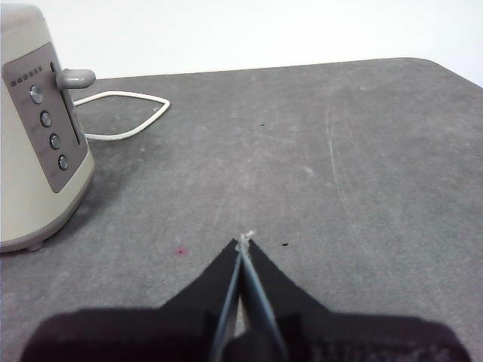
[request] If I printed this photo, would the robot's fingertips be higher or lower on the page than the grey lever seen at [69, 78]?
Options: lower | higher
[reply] lower
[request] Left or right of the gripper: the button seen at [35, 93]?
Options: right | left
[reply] left
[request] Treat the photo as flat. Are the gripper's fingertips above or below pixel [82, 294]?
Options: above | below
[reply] above
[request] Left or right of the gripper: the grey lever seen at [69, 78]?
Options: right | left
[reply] left
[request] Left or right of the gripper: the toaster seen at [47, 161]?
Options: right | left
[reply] left
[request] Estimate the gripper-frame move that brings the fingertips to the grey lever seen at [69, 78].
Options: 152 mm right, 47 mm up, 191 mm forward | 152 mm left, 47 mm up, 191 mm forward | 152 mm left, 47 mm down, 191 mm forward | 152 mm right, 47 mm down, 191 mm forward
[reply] 152 mm left, 47 mm up, 191 mm forward
